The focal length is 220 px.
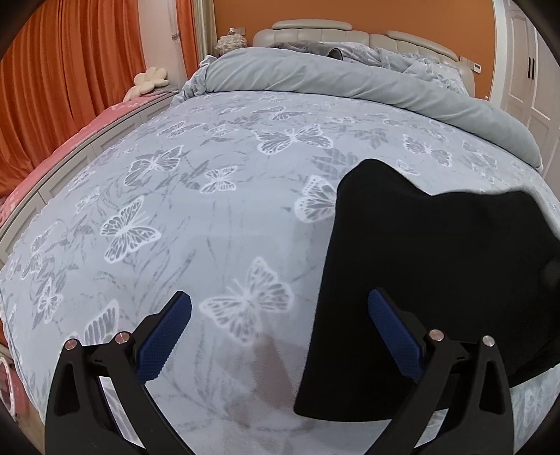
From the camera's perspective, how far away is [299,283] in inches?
7.11

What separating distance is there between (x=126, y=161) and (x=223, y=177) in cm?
29.2

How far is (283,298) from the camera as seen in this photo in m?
0.171

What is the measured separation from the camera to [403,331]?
0.237ft

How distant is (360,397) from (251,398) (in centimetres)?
7.3

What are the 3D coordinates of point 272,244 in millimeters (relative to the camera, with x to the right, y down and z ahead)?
(-7, 16, 211)

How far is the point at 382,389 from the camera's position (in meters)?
0.093

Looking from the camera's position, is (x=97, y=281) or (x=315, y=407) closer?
(x=315, y=407)

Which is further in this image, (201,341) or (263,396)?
(201,341)

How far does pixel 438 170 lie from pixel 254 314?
383mm

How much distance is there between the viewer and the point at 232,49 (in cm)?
141.1

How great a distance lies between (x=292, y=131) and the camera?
41.5 centimetres

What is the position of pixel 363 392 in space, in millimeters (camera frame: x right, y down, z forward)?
(50, 99, 95)

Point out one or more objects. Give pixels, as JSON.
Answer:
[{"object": "pants", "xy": [455, 262]}]

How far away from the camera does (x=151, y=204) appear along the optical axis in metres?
0.267

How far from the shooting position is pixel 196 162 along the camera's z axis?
0.341m

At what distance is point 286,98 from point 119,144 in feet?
1.870

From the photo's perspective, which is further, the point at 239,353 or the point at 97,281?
the point at 97,281
